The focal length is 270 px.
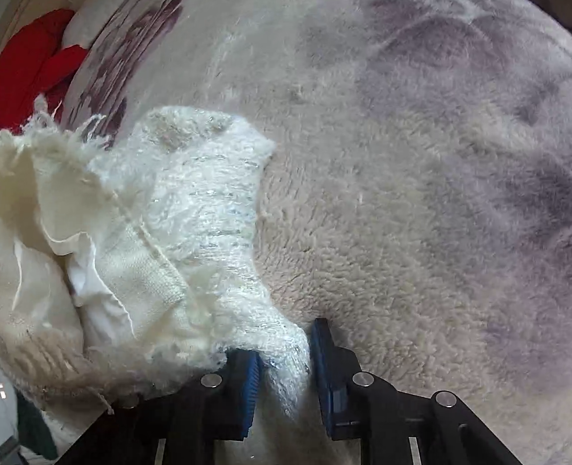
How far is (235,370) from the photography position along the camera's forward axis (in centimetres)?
7.6

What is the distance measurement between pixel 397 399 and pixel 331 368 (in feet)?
0.07

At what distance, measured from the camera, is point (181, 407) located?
56 mm

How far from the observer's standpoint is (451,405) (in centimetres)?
5.4

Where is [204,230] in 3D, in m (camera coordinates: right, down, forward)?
(-0.032, -0.001, 0.107)

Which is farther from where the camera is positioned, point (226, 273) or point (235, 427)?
point (226, 273)

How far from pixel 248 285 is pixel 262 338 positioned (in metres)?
0.02

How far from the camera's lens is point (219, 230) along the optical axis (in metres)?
0.11

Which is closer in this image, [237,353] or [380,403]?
[380,403]

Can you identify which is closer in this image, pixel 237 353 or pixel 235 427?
pixel 235 427

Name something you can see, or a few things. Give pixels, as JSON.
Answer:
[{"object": "plush blanket", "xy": [445, 222]}]

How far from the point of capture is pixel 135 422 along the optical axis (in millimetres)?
52

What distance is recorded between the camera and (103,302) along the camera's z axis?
92mm

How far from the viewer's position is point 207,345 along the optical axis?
9.1 centimetres

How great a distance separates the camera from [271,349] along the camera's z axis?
0.279 feet

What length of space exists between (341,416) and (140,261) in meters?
0.09

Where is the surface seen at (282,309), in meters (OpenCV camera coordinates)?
(-0.001, 0.029, 0.101)

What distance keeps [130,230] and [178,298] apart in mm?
35
